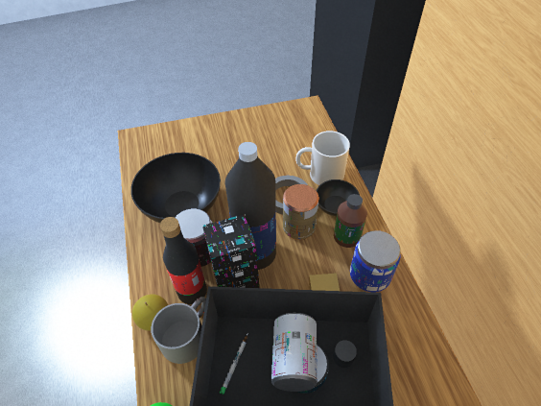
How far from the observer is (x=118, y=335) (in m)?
1.715

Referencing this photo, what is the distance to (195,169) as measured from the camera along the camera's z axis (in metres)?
1.038

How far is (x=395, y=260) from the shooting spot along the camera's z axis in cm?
79.6

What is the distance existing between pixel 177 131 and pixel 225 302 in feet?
1.870

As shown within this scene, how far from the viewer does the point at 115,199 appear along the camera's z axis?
2152mm

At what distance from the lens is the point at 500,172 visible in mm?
985

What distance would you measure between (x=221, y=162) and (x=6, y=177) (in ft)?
5.519

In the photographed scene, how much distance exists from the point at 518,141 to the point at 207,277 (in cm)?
72.2

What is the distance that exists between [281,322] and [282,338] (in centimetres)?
3.0

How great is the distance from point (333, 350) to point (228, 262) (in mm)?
265

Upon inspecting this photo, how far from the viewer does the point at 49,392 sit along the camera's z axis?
5.206ft

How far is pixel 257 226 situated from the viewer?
2.581 feet

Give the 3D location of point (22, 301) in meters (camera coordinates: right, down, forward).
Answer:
(-1.028, 0.410, 1.815)

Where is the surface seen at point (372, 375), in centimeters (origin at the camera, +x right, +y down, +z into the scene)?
(18.2, 30.9, 76.1)

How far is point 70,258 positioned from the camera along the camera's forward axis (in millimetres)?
1942

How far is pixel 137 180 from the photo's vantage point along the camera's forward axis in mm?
982

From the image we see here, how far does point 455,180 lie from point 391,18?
77.9cm

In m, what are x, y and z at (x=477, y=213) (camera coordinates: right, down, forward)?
(0.536, 0.028, 1.102)
